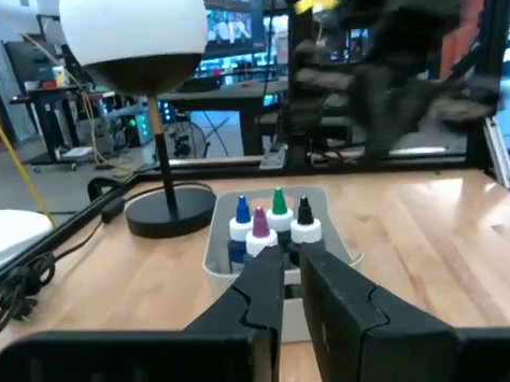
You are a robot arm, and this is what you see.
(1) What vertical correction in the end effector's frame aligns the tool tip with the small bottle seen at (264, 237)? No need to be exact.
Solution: Down by 8 cm
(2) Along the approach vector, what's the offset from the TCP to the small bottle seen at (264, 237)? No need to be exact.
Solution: Approximately 17 cm
